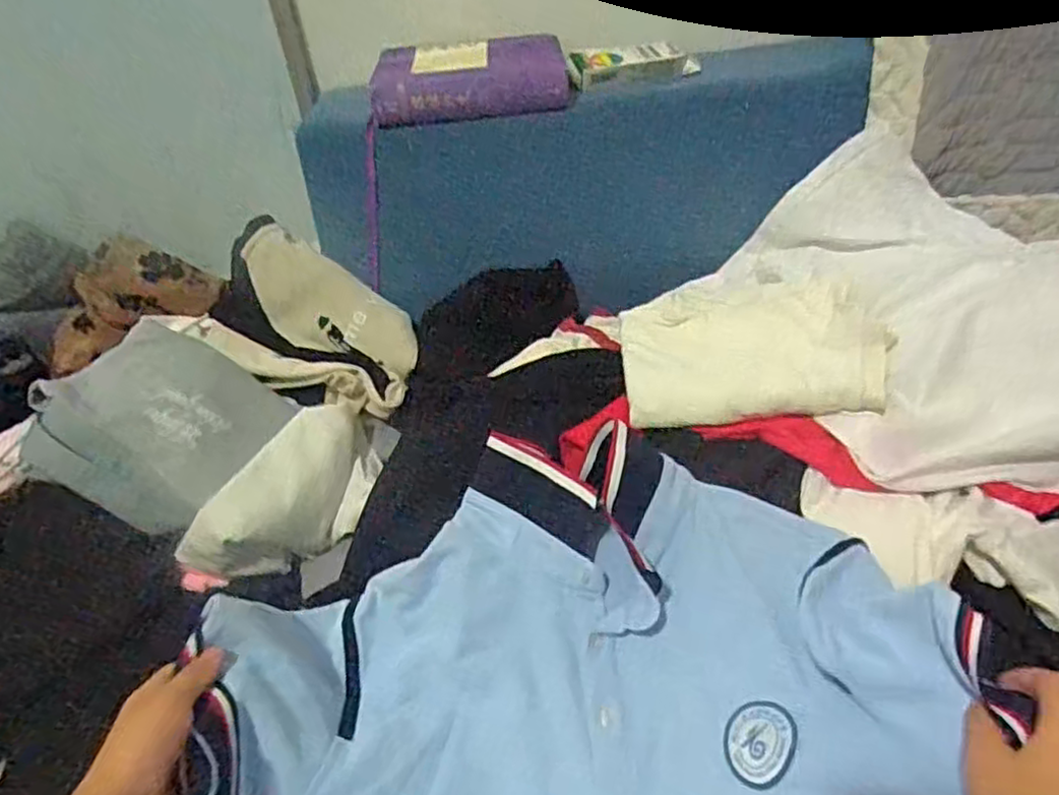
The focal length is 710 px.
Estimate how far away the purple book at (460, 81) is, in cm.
70.9
